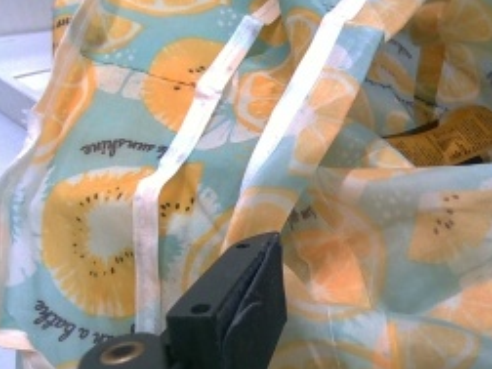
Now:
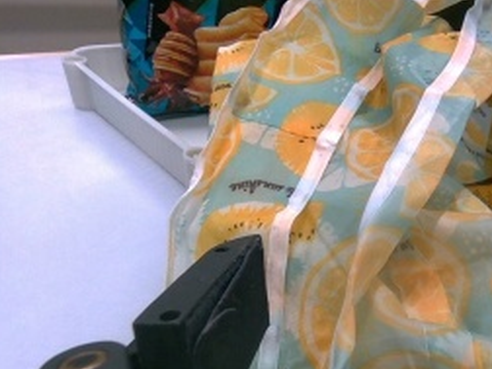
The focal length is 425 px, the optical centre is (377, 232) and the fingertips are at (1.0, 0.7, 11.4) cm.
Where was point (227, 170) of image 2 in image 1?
[78, 129]
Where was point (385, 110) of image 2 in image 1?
[284, 48]
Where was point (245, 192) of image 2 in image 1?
[102, 155]
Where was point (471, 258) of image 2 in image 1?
[385, 223]
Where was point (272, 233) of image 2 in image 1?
[135, 205]
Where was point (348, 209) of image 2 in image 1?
[233, 171]
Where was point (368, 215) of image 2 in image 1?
[249, 175]
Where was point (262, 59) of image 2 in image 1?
out of view
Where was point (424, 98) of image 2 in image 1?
[322, 27]
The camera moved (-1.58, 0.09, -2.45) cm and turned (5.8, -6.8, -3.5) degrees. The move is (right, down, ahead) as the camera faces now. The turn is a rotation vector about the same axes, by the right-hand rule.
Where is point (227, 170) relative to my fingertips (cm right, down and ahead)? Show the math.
Same point in image 1: (78, 129)
Lens distortion: small
Without the rotation = (78, 129) rotated by (-5.8, 6.8, 3.5) degrees = (158, 164)
Disparity in x = 158 - 227 = -69 px
Pixels from centre = 158 - 377 = -219 px
Depth = (focal length * move right - pixels from centre * move ahead) / disparity = (425 * (-1.58) - (-219) * (-2.45)) / (-69) = (-671.5 - 536.55) / (-69) = -1208.05 / (-69) = 17.5 cm
Right of the camera = (x - centre x) * depth / focal length = (227 - 377) * 17.5 / 425 = -6.2 cm
Down from the camera = (y - centre y) * depth / focal length = (170 - 232) * 17.5 / 425 = -2.6 cm
From the fingertips = (right, down, depth) - fingertips = (-6.2, -2.6, 17.5) - (1.0, 0.7, 11.4) = (-7.2, -3.3, 6.1) cm
Between the fingers? no
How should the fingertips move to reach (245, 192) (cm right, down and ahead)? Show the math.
Same point in image 1: (102, 155)
Lens distortion: small
Without the rotation = (102, 155) rotated by (-5.8, 6.8, 3.5) degrees = (175, 188)
Disparity in x = 175 - 245 = -70 px
Pixels from centre = 175 - 377 = -202 px
Depth = (focal length * move right - pixels from centre * move ahead) / disparity = (425 * (-1.58) - (-202) * (-2.45)) / (-70) = (-671.5 - 494.9) / (-70) = -1166.4 / (-70) = 16.7 cm
Right of the camera = (x - centre x) * depth / focal length = (245 - 377) * 16.7 / 425 = -5.2 cm
Down from the camera = (y - centre y) * depth / focal length = (192 - 232) * 16.7 / 425 = -1.6 cm
From the fingertips = (right, down, depth) - fingertips = (-5.2, -1.6, 16.7) - (1.0, 0.7, 11.4) = (-6.2, -2.3, 5.3) cm
Between the fingers? no
